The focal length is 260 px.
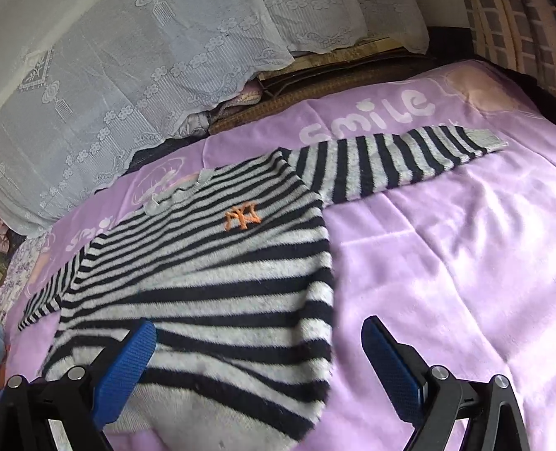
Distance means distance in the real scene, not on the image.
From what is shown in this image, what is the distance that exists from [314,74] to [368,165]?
454 millimetres

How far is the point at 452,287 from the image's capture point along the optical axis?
0.498 ft

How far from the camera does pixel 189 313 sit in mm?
199

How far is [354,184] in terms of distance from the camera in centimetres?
25.6

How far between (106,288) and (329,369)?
31.4cm

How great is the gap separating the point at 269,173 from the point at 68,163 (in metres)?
0.78

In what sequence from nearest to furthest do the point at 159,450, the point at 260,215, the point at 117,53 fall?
the point at 159,450
the point at 260,215
the point at 117,53

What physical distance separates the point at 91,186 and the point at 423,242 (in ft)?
3.15

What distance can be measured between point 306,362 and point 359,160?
24.6 centimetres

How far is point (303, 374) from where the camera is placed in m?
0.14

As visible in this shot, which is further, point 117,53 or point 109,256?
point 117,53

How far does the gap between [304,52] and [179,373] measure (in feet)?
2.27

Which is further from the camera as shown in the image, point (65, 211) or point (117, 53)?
point (65, 211)

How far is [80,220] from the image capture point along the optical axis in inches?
21.81

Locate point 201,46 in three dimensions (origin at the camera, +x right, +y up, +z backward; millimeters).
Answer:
(-184, 466, -516)

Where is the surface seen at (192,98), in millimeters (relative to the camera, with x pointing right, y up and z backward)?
(-225, 354, -609)

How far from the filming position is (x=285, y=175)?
32.7 centimetres

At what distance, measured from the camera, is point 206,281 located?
20.5 centimetres

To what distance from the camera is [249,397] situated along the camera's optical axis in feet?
0.39

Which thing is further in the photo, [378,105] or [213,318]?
[378,105]

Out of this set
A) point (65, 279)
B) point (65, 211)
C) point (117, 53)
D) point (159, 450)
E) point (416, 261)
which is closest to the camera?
point (159, 450)

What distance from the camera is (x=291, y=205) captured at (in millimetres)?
265

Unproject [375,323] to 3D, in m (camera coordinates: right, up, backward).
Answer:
(0.042, -0.041, -0.098)
